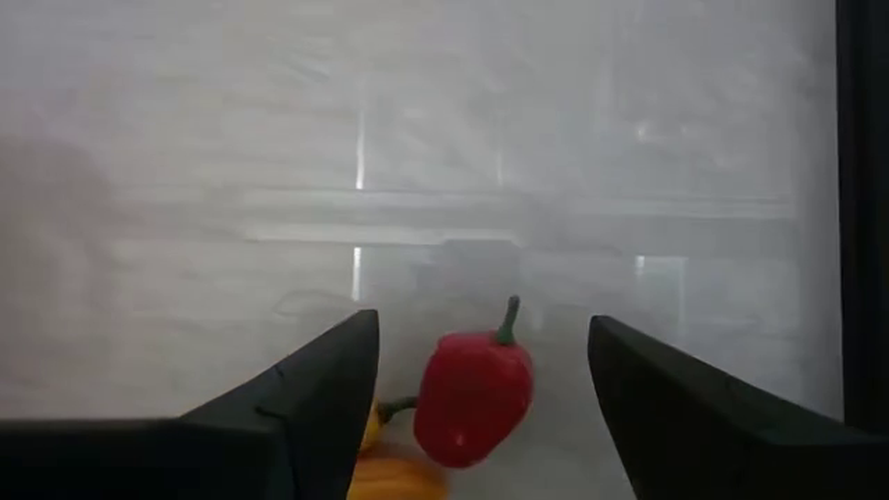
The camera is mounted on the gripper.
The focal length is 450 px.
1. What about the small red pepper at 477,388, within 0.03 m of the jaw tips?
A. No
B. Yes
B. Yes
